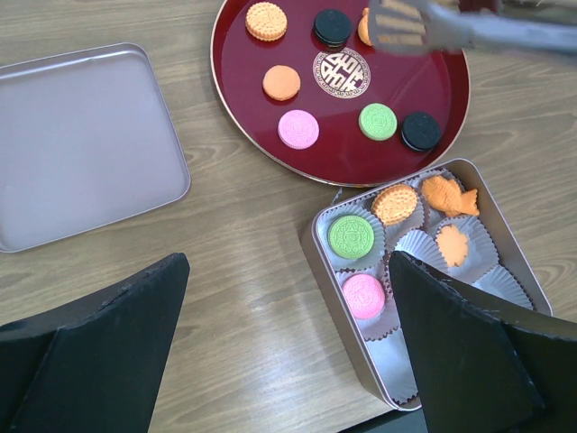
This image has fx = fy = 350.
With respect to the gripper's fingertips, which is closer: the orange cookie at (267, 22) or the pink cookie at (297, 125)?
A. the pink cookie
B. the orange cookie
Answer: A
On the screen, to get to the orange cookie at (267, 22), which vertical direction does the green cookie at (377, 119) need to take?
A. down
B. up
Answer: B
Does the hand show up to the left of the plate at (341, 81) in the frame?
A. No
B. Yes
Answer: B
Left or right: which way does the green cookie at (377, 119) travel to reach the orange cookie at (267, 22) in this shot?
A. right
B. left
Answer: B
